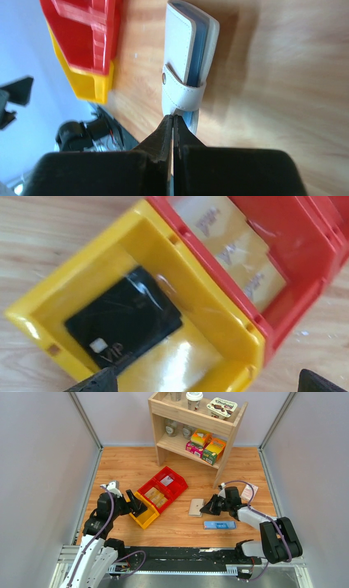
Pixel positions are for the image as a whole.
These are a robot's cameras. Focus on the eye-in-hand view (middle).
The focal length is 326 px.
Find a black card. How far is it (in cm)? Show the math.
Pixel: (122, 321)
Edge pixels: (86, 351), (163, 293)
Apparent size = sqrt((163 - 86)^2 + (351 - 293)^2) = 96 px
Actual size: about 8.5 cm
Depth = focal length * actual size / apparent size = 326 * 8.5 / 96 = 28.9 cm
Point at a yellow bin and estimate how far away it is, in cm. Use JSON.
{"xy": [77, 258], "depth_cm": 20.6}
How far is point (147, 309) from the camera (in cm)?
29.4
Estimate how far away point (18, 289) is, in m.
0.259
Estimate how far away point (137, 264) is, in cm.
29.5
